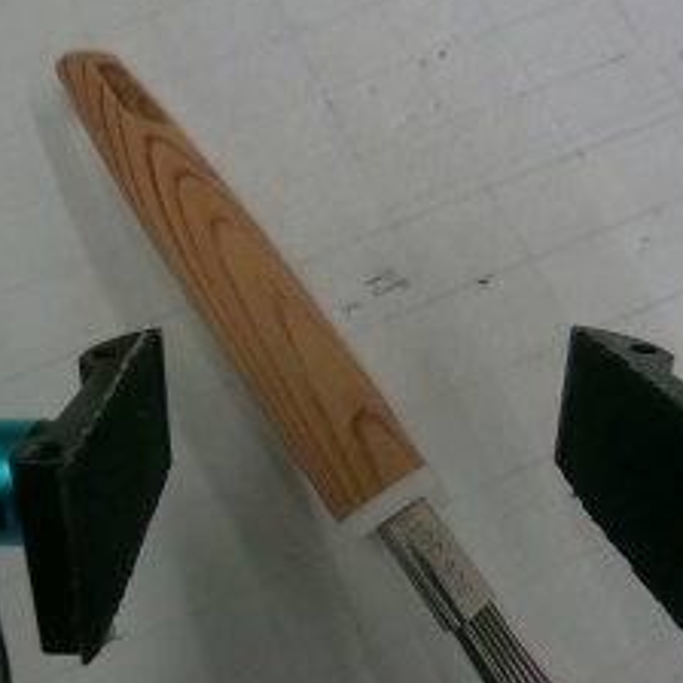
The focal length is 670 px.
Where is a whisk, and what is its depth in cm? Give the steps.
Pixel: (260, 309)
Opposite edges: (270, 413), (351, 359)
Size in the image = √((351 - 270)² + (413 - 359)²) = 97 px
True size ≈ 1.7 cm
Depth = focal length · true size / size in the image = 670 · 1.7 / 97 = 11.7 cm
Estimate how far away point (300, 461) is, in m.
0.12
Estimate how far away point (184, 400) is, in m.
0.14
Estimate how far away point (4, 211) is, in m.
0.15
